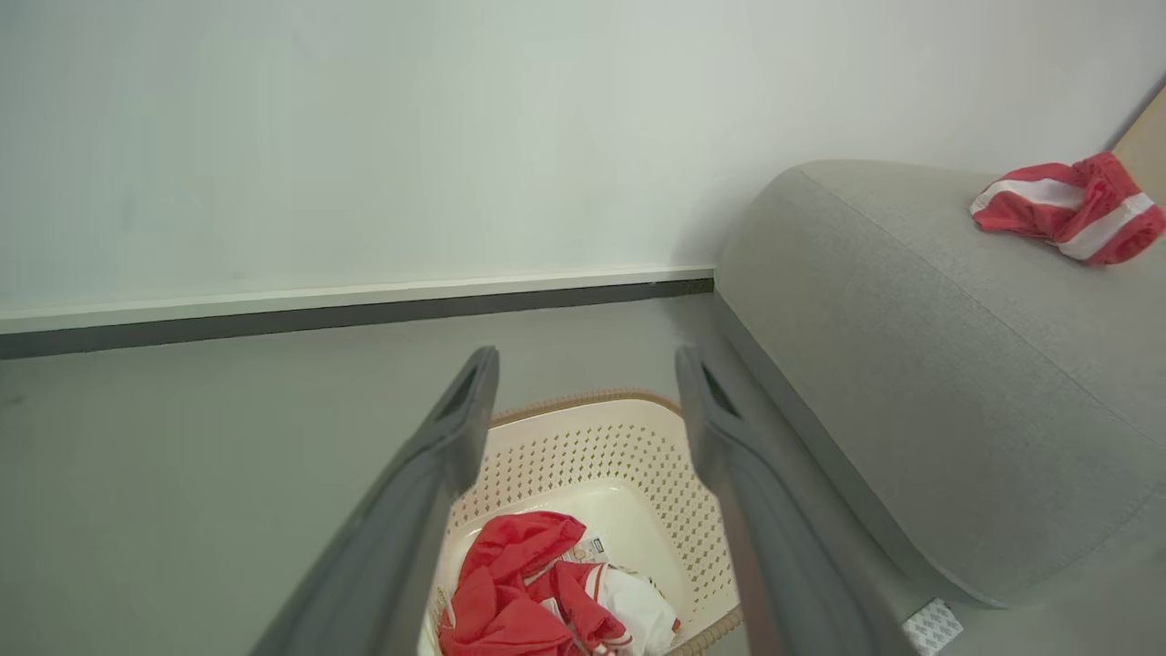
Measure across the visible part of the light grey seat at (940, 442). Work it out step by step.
Actual size ~ 51.9 cm
Opposite edges: (940, 170), (940, 596)
Size in the image = 596 - 170 = 426 px
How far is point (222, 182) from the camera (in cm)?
45.6
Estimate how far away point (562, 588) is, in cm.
41.4
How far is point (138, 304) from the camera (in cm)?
49.8
